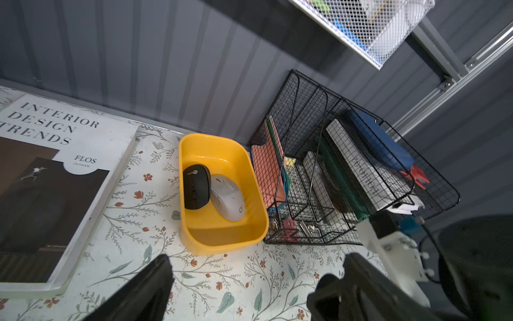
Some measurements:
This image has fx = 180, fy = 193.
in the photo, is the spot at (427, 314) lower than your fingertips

Yes.

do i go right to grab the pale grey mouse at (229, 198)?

No.

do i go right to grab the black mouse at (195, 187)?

No.

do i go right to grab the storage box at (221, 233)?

No.

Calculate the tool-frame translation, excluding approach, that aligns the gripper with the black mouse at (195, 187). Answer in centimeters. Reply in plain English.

To center the black mouse at (195, 187) on the tool axis, the gripper moves 11.7 centimeters to the left and 11.4 centimeters down.

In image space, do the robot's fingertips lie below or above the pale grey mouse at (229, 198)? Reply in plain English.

In the image, the robot's fingertips are below the pale grey mouse at (229, 198).

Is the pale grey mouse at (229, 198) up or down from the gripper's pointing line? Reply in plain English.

For pointing at the pale grey mouse at (229, 198), the required vertical shift in the gripper's own frame is down.

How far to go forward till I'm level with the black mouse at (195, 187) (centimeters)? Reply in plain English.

Along the tool axis, the black mouse at (195, 187) sits beyond the tool tip by 22.6 centimeters.

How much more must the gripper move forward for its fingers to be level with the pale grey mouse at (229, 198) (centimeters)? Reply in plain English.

The forward distance from the fingertips along the gripper's pointing direction to the pale grey mouse at (229, 198) is 23.6 centimeters.

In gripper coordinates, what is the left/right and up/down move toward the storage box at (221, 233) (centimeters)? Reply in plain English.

Aligning the claw with the storage box at (221, 233) in the tool frame takes 6.7 centimeters to the left and 19.4 centimeters down.

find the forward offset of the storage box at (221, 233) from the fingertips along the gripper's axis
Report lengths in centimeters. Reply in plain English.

The storage box at (221, 233) lies ahead of the gripper tips, along the gripper axis, by 19.4 centimeters.

